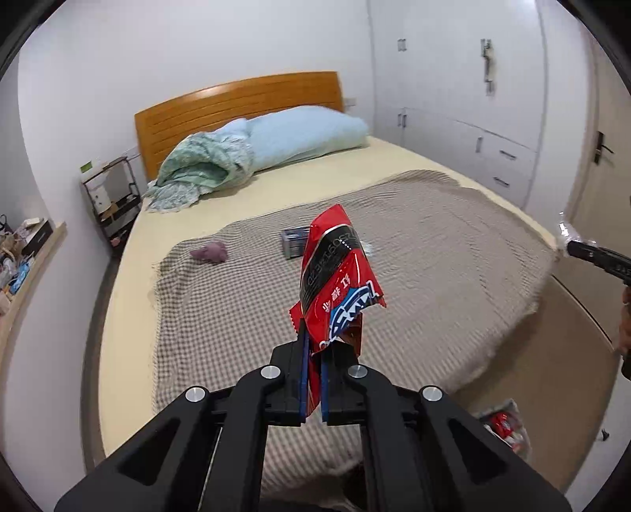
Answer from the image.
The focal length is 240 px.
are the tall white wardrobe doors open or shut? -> shut
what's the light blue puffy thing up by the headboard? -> a pillow
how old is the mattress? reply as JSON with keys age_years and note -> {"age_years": null, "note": "can't tell the mattress's age from a photo"}
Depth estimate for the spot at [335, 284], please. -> It's roughly 4 in from the lens.
